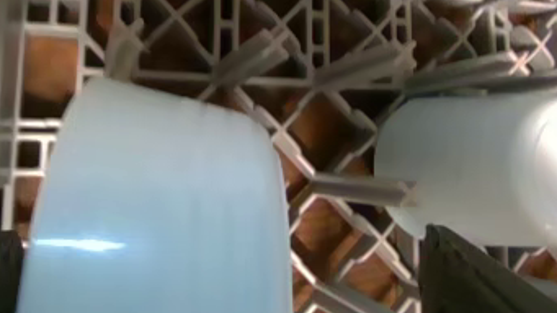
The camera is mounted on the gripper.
<question>Sideways, where's the small blue cup seen at (495, 173) compared to the fingertips in millimeters? Return JSON. Count right as positive.</question>
<answer>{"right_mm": 99}</answer>
<question>If I want the fingers aimed exactly at the light blue bowl seen at (152, 230), how do I shift them without going forward in millimeters? Return JSON. Use signs: + is right and up.</question>
<answer>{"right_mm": -12, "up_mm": 14}</answer>
<question>Work out how far the light blue bowl seen at (152, 230) is from the camera's viewpoint. Give it in millimeters. Return JSON.</question>
<answer>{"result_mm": 84}</answer>
